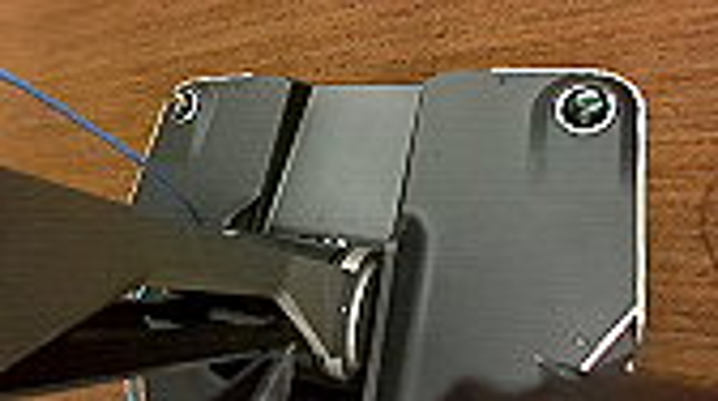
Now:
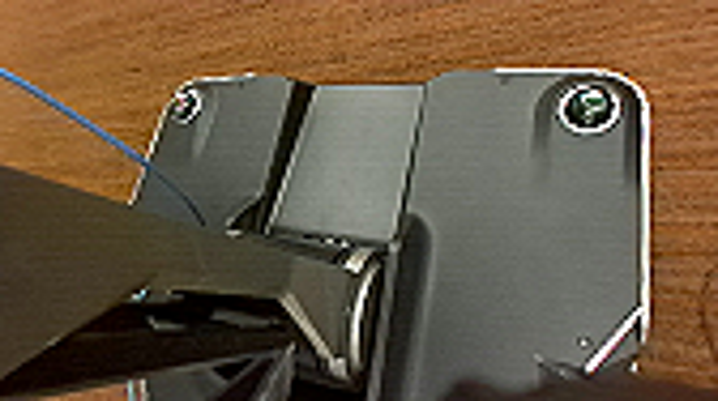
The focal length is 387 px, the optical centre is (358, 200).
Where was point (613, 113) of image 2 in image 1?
[608, 112]
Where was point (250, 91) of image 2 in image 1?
[246, 91]
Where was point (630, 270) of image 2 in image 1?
[626, 271]
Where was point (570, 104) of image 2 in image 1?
[566, 104]
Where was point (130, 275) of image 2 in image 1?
[125, 273]
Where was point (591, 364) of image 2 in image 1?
[587, 364]
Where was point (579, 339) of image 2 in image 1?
[575, 338]
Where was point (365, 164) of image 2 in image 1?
[362, 164]
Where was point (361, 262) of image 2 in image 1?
[356, 262]
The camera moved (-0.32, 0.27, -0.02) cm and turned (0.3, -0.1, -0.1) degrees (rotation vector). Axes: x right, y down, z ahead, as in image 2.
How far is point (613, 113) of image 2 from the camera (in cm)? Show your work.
In image 1: (608, 112)
Lens distortion: small
Without the rotation = (608, 112) rotated by (-0.3, 0.1, 0.1) degrees = (609, 114)
Disparity in x = 609 - 613 = -4 px, too small to triangulate
Depth ≈ 39.0 cm
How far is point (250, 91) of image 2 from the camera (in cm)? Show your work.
In image 1: (246, 91)
Lens distortion: small
Without the rotation = (246, 91) rotated by (-0.3, 0.1, 0.1) degrees = (247, 93)
Disparity in x = 247 - 250 = -3 px, too small to triangulate
Depth ≈ 56.5 cm
